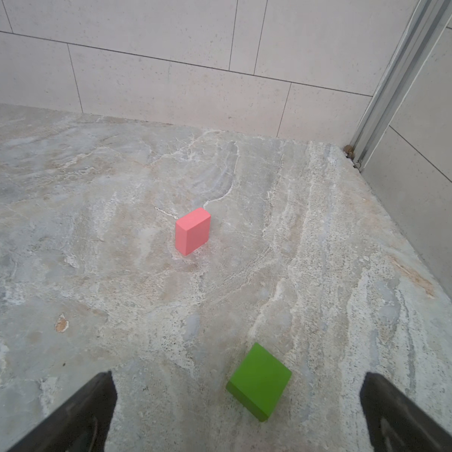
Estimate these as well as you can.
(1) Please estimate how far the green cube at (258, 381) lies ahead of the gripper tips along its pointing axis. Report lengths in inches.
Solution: 1.7 inches
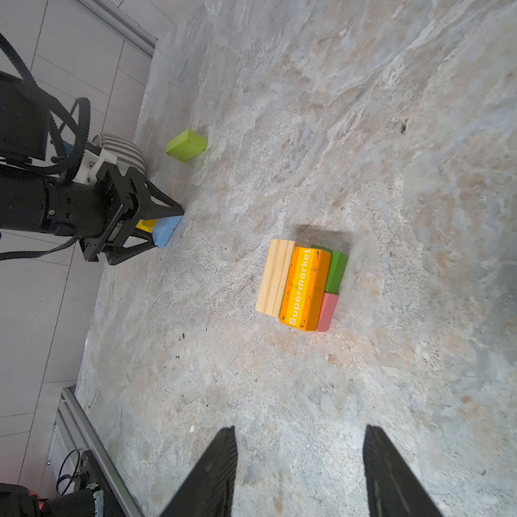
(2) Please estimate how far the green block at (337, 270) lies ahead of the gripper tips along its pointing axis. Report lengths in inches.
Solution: 5.6 inches
